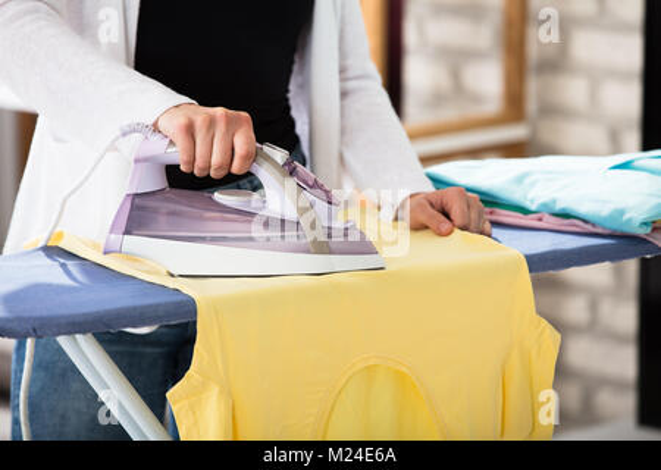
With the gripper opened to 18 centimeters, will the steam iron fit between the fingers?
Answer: Yes.
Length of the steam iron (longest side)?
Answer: Approx. 27 centimeters.
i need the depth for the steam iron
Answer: Approx. 183 centimeters.
